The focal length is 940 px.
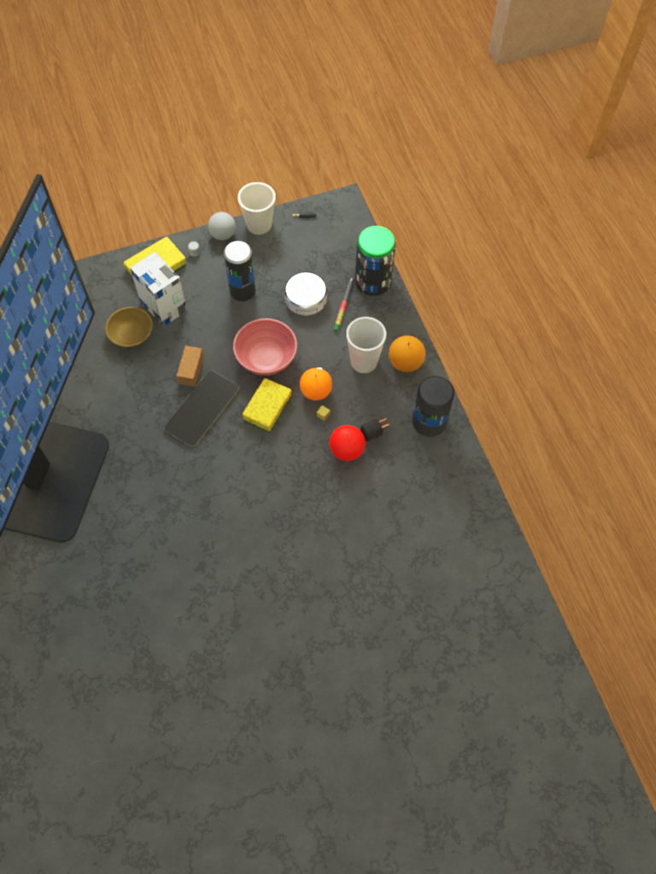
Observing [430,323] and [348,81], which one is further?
[348,81]

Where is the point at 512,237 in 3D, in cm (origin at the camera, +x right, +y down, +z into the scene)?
(55.0, -59.3, 278.9)

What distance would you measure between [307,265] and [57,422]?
1.952 feet

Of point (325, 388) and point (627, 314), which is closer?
point (325, 388)

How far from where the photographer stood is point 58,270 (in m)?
1.55

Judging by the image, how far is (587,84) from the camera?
2.78m

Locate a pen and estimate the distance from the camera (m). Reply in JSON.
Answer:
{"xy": [343, 305], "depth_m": 1.886}

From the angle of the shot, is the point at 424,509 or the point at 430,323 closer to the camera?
the point at 424,509

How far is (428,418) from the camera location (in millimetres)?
1702

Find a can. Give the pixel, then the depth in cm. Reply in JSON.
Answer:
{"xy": [432, 405], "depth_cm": 166.1}

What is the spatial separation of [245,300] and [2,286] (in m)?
0.61

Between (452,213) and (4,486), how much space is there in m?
1.75

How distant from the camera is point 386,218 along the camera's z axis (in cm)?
281.8

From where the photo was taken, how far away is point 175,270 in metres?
1.93

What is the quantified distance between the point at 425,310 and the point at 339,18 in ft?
3.96

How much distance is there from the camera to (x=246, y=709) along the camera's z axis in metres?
1.54

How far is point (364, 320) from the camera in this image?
176.8 cm

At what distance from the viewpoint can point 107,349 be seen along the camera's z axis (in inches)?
72.76

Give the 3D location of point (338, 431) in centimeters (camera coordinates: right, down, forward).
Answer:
(1.9, -1.0, 171.1)
